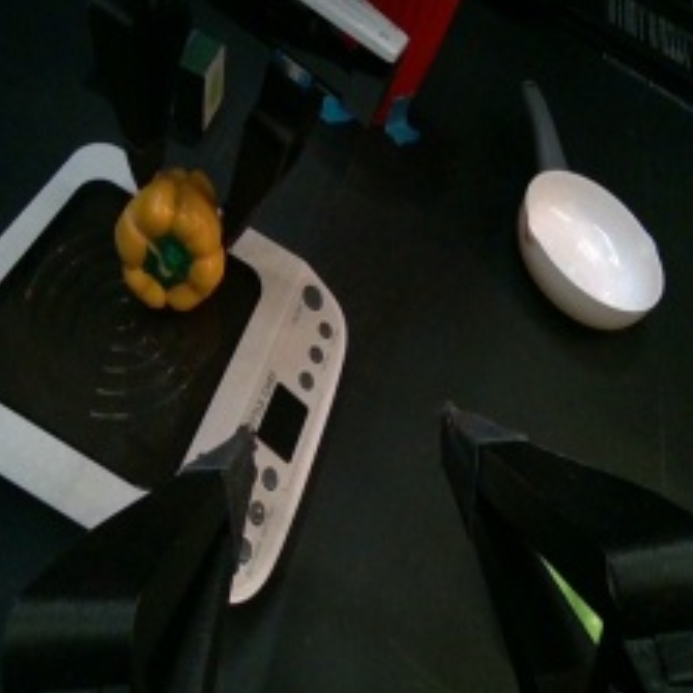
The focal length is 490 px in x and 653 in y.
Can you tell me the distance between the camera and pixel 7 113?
0.351m

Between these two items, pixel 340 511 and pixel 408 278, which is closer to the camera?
pixel 340 511

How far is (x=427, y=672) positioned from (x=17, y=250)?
281 mm

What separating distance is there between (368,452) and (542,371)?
0.158 meters

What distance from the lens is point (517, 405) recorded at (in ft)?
1.174

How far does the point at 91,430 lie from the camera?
23.1 cm

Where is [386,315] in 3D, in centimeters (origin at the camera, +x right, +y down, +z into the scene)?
(3.0, -1.7, 36.2)

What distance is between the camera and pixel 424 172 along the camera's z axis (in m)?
0.445

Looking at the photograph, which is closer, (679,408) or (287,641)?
(287,641)

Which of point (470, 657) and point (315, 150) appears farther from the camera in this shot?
point (315, 150)

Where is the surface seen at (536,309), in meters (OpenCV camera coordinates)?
(0.157, -0.023, 0.406)

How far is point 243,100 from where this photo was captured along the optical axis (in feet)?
1.379

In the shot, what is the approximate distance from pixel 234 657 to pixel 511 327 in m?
0.272

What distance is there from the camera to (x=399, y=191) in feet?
1.395

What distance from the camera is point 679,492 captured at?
366 millimetres

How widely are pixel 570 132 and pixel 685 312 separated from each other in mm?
194

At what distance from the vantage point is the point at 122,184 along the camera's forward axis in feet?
0.972

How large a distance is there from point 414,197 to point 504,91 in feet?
0.666

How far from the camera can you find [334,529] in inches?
11.16

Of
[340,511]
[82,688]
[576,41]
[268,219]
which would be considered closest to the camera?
[82,688]

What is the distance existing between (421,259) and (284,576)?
8.59 inches

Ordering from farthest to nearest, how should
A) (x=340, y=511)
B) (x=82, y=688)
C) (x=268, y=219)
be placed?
(x=268, y=219) → (x=340, y=511) → (x=82, y=688)

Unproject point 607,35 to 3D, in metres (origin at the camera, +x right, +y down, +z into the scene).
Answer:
(0.372, -0.332, 0.704)
